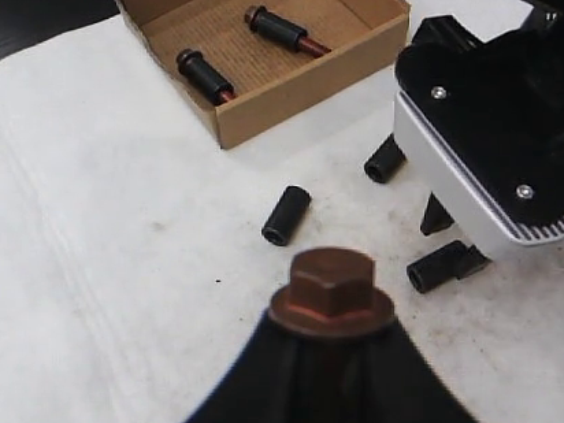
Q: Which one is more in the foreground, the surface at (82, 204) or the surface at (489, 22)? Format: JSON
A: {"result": "surface at (82, 204)"}
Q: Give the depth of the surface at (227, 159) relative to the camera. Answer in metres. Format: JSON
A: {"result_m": 0.440}
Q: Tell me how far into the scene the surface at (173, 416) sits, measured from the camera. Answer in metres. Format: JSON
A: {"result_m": 0.352}
